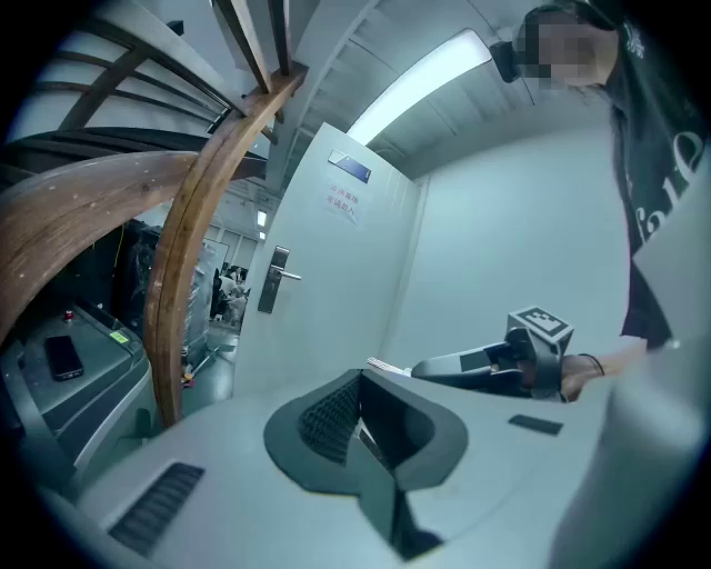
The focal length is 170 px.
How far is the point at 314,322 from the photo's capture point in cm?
93.3

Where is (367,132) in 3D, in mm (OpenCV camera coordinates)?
(76, -1202, 1055)

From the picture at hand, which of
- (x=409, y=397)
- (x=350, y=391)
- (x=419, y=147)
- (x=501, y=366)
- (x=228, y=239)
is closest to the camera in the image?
(x=409, y=397)

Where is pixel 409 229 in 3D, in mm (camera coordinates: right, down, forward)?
(397, -425, 1219)

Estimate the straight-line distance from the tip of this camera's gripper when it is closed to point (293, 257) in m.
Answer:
0.841

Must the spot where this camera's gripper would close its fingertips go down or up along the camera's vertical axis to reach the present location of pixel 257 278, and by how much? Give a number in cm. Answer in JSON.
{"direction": "up", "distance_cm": 8.6}

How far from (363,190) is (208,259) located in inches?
51.04

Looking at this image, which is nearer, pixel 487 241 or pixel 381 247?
pixel 487 241

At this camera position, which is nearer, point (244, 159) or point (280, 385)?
point (280, 385)

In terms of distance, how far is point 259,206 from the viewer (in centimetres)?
335.1

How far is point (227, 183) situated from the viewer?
658mm

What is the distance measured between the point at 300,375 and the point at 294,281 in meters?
0.561

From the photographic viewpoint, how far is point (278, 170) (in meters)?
1.945

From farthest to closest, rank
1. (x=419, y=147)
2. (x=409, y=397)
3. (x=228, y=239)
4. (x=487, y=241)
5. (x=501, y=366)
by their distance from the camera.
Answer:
(x=228, y=239), (x=419, y=147), (x=487, y=241), (x=501, y=366), (x=409, y=397)

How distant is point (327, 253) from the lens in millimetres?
936

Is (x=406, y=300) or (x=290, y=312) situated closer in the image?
(x=290, y=312)

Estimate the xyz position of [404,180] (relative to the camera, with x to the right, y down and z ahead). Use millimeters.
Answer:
(374, -823, 1173)

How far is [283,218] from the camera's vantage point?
80.8 centimetres

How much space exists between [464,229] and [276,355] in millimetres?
1329

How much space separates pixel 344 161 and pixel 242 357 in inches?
51.36

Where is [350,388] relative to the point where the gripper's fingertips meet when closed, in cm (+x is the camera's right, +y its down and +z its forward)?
(-1.2, 1.0, -1.7)

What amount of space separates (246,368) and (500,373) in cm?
104.9

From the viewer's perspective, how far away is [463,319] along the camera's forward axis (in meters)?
0.803

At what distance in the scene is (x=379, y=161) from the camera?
1052 millimetres

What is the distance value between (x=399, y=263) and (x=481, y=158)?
98.9cm

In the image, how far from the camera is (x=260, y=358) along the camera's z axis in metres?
0.798

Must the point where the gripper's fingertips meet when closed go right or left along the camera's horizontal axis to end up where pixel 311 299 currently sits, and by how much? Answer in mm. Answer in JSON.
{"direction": "left", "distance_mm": 264}
